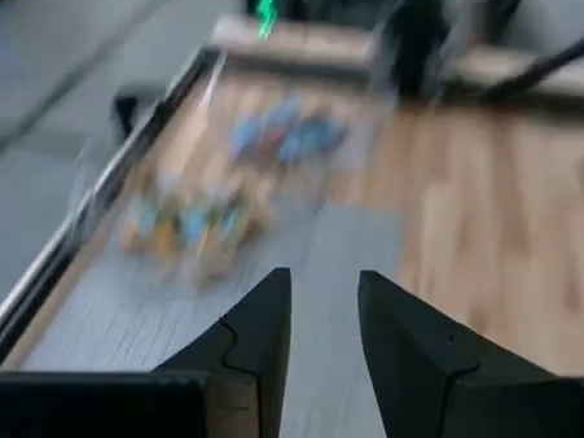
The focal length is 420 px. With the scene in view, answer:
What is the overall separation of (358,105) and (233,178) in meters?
0.264

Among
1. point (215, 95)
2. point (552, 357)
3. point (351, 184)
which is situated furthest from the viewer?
point (215, 95)

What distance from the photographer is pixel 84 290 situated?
0.487m

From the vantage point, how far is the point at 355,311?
1.534ft

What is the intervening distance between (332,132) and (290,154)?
0.084m

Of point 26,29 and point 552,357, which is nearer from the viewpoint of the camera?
point 552,357

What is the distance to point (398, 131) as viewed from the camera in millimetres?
677

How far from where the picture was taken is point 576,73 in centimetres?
75.3

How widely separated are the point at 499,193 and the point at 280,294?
578 millimetres

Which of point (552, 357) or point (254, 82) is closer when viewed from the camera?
point (552, 357)

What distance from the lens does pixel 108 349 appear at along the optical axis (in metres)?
0.441

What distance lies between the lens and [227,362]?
0.201 feet

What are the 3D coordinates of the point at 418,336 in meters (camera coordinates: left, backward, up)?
(-0.021, -0.069, -0.019)

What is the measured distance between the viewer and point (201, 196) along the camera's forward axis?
573mm

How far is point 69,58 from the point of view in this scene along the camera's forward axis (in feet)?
8.032

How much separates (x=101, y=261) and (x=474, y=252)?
1.515 ft

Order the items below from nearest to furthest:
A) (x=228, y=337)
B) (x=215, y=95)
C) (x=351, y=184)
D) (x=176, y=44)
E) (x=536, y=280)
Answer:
(x=228, y=337) → (x=536, y=280) → (x=351, y=184) → (x=215, y=95) → (x=176, y=44)

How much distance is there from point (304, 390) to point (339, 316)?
90 millimetres

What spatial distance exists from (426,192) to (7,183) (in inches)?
75.24

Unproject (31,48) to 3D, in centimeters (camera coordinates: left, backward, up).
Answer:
(158.8, -253.2, 103.8)

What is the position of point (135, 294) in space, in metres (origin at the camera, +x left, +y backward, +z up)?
(0.181, -0.483, -0.088)

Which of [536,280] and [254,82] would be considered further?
[254,82]

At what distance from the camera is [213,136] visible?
0.670 metres
